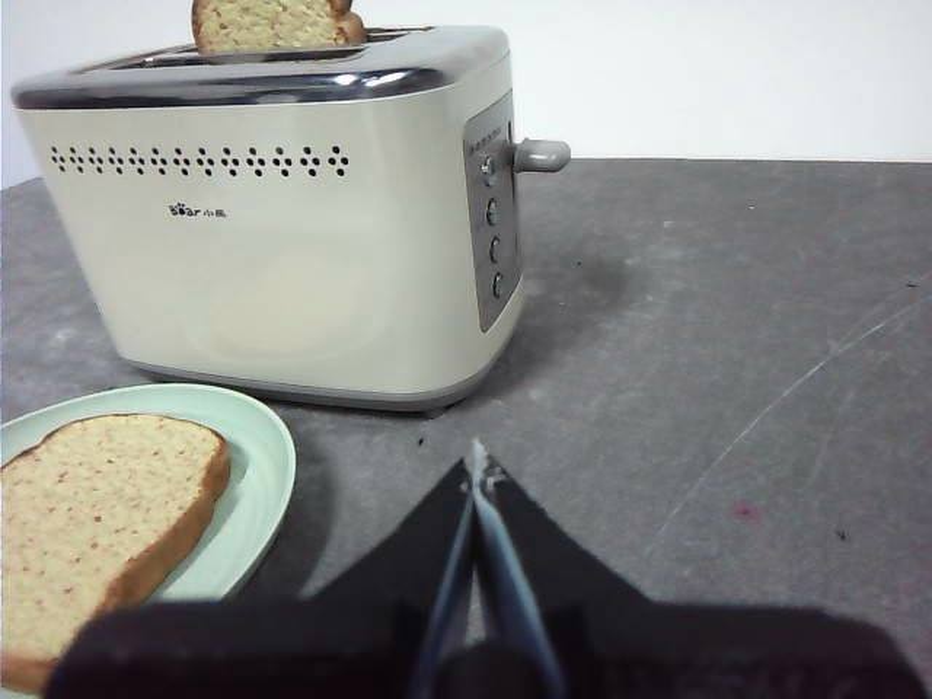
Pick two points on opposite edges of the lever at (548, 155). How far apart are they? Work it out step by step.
True span ≈ 3.0 cm
Opposite edges: (513, 155), (570, 155)
Span in pixels = 570 - 513 = 57 px
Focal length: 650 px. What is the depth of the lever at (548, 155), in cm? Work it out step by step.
Depth = focal length · true span / span in pixels = 650 · 3.0 / 57 = 34.2 cm
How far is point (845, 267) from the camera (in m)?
0.47
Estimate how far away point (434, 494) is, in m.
0.11
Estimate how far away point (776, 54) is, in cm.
64.2
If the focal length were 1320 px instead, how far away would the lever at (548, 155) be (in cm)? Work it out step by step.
Depth = focal length · true span / span in pixels = 1320 · 3.0 / 57 = 69.5 cm
